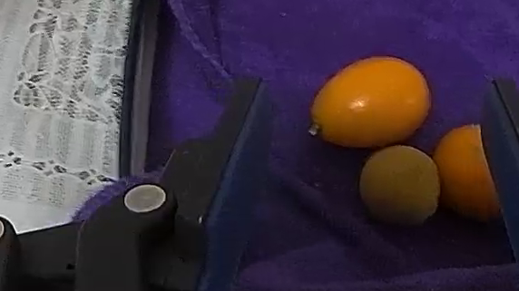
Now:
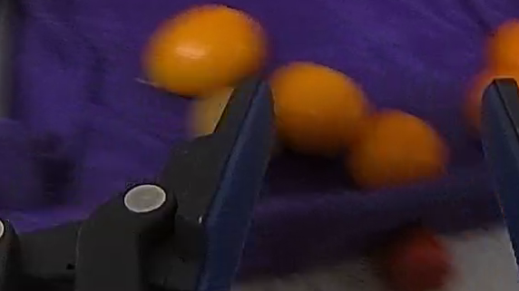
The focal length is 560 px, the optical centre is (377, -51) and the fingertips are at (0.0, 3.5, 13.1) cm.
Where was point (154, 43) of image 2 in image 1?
[321, 88]
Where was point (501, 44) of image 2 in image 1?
out of view
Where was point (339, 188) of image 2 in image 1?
[498, 254]
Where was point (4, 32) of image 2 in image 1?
[153, 58]
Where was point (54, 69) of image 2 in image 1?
[203, 103]
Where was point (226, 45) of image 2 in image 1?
[391, 96]
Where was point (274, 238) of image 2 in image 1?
out of view
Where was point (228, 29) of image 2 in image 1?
[393, 79]
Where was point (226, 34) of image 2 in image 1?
[391, 84]
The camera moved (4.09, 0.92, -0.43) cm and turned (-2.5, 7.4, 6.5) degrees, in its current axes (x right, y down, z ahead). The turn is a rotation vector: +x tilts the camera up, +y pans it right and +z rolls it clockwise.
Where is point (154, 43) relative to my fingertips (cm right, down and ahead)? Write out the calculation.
Same point in image 1: (321, 88)
Lens distortion: too large to triangulate
Depth ≈ 18.8 cm
Right of the camera ≈ -8.0 cm
Down from the camera ≈ 3.4 cm
From the fingertips = (right, down, depth) − fingertips = (-8.0, 3.4, 18.8) − (0.0, 3.5, 13.1) = (-8.0, -0.1, 5.7) cm
Would closing now pinch that exact spot? no
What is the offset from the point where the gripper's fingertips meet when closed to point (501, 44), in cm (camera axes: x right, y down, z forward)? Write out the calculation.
Same point in image 1: out of view, so can't triangulate
Depth ≈ 26.1 cm
Right of the camera ≈ 5.9 cm
Down from the camera ≈ 4.6 cm
From the fingertips = (right, down, depth) − fingertips = (5.9, 4.6, 26.1) − (0.0, 3.5, 13.1) = (5.9, 1.1, 13.0) cm
Would closing now pinch that exact spot? no
